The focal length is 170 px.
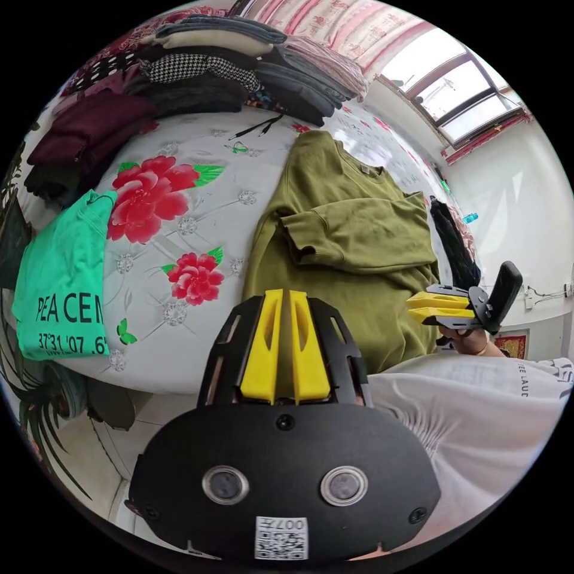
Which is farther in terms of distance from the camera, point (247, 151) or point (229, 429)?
point (247, 151)

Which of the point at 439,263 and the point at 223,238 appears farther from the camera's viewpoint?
the point at 439,263

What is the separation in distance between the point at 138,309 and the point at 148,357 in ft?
0.243

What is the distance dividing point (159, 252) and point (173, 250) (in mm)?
25

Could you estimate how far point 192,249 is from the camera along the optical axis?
0.247m

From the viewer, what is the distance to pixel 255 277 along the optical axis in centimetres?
27.2

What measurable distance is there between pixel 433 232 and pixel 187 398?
45.00 inches

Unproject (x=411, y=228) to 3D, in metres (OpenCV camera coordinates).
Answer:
(0.419, -0.215, 0.460)

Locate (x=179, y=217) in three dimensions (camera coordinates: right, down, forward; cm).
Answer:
(-19.4, -13.0, 24.4)

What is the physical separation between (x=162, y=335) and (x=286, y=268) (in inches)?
9.14

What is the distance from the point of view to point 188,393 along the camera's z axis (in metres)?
0.211

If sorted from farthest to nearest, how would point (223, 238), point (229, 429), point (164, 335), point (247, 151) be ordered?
point (247, 151), point (223, 238), point (164, 335), point (229, 429)

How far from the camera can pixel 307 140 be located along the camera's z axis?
14.81 inches

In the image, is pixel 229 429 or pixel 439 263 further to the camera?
pixel 439 263

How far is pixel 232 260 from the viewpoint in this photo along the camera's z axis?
10.57 inches

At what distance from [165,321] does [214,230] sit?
17.1cm

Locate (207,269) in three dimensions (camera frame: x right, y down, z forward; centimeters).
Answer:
(-13.1, -3.6, 25.1)

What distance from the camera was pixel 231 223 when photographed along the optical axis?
0.279m

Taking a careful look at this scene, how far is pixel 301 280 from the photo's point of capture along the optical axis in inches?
12.04

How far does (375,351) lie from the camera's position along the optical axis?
1.021ft

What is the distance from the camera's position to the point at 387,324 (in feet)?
1.105

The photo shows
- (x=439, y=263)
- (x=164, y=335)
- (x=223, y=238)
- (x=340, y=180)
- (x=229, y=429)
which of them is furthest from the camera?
(x=439, y=263)

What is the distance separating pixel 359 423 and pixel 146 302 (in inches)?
11.43
